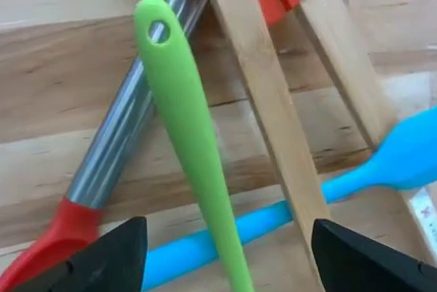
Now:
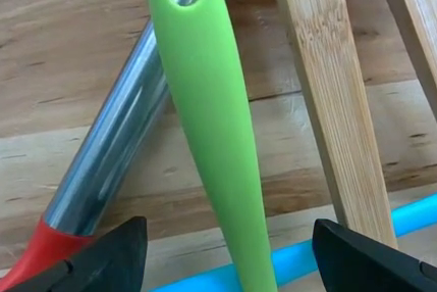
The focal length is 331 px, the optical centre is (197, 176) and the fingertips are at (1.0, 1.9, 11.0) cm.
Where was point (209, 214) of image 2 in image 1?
[190, 192]
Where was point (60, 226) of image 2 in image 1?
[78, 204]
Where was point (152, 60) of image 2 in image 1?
[142, 79]
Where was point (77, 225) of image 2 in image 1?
[91, 202]
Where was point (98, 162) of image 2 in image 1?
[104, 155]
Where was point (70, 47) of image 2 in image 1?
[82, 70]
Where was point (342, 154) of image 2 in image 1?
[281, 146]
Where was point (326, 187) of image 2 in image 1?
[274, 170]
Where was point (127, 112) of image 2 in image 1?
[125, 117]
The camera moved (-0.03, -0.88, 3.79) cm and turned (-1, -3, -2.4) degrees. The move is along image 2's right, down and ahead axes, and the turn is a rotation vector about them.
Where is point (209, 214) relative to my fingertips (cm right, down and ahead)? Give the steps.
Same point in image 1: (190, 192)
Lens distortion: small
With the camera's turn undone = (190, 192) rotated by (1, 3, 2.4) degrees = (207, 186)
Parallax in y = 186 - 214 = -28 px
Pixels from centre = 186 - 176 = 10 px
Depth = (focal length · move down - pixels from centre · move ahead) / parallax = (331 · (-0.88) - 10 · 3.79) / (-28) = (-291.28 - 37.9) / (-28) = -329.18 / (-28) = 11.8 cm
Right of the camera = (x - centre x) · depth / focal length = (209 - 197) · 11.8 / 331 = 0.4 cm
Down from the camera = (y - centre y) · depth / focal length = (214 - 176) · 11.8 / 331 = 1.4 cm
Offset = (right, down, depth) - fingertips = (0.4, 1.4, 11.8) - (1.0, 1.9, 11.0) = (-0.6, -0.5, 0.8) cm
Between the fingers? maybe
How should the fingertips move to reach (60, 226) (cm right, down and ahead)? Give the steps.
Same point in image 1: (78, 204)
Lens distortion: small
With the camera's turn undone = (78, 204) rotated by (1, 3, 2.4) degrees = (96, 193)
Parallax in x = 96 - 60 = 36 px
Pixels from centre = 96 - 197 = -101 px
Depth = (focal length · move right - pixels from centre · move ahead) / parallax = (331 · (-0.03) - (-101) · 3.79) / 36 = (-9.93 - (-382.79)) / 36 = 372.86 / 36 = 10.4 cm
Right of the camera = (x - centre x) · depth / focal length = (60 - 197) · 10.4 / 331 = -4.3 cm
Down from the camera = (y - centre y) · depth / focal length = (226 - 176) · 10.4 / 331 = 1.6 cm
Offset = (right, down, depth) - fingertips = (-4.3, 1.6, 10.4) - (1.0, 1.9, 11.0) = (-5.3, -0.3, -0.6) cm
Between the fingers? no
